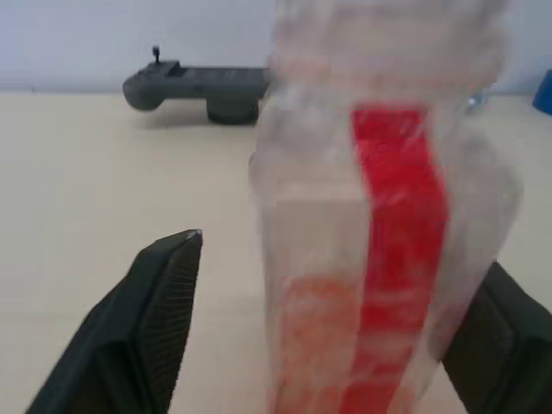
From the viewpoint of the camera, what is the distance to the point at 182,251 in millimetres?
82

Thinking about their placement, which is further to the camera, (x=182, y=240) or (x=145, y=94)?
(x=145, y=94)

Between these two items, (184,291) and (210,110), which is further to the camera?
(210,110)

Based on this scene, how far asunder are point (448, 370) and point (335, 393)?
0.091 ft

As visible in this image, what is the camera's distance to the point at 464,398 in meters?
0.070

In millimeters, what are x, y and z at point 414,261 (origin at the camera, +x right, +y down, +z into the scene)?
(26, 10, 64)

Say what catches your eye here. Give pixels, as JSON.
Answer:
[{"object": "clear plastic bottle", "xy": [379, 216]}]

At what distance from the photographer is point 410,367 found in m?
0.075

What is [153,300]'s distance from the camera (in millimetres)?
65

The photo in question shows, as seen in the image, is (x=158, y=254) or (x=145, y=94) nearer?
(x=158, y=254)

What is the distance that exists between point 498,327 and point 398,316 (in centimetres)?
1.8

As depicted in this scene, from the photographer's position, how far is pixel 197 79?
0.392 meters

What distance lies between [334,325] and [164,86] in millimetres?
373

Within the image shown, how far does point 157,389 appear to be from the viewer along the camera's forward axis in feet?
0.217

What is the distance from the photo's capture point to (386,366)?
0.075m

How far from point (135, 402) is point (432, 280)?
0.061m

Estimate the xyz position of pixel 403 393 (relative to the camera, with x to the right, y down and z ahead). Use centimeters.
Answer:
(3.0, 4.4, 7.9)

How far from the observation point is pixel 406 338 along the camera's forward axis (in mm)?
71
